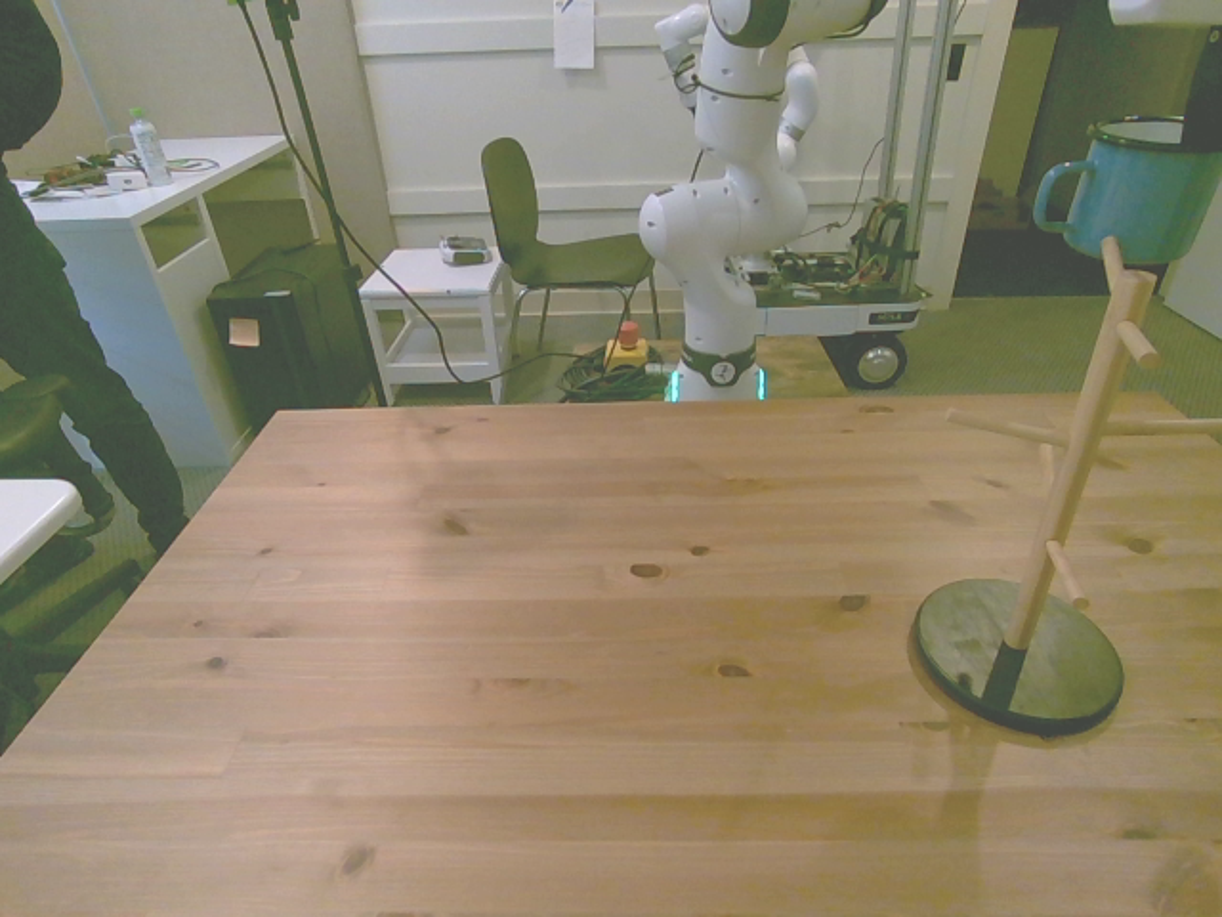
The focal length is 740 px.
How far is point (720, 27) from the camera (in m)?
0.803
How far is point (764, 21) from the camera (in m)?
0.764
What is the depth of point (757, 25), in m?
0.768
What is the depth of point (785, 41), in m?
0.812
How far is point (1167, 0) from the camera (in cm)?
44.3
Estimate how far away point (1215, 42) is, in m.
0.477
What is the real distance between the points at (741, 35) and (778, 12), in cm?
4.2
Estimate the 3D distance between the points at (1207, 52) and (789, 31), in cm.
41.2
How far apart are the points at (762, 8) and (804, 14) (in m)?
0.054
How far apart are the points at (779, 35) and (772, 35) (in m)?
0.014
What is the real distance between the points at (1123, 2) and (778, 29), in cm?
39.0
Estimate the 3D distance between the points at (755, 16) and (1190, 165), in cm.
43.4
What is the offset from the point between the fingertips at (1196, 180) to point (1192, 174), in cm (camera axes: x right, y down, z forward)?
-0.7, -0.2, -0.6
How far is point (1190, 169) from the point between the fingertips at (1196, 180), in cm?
1.2
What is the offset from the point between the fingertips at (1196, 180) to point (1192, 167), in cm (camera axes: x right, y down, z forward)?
-0.8, -0.7, -0.7
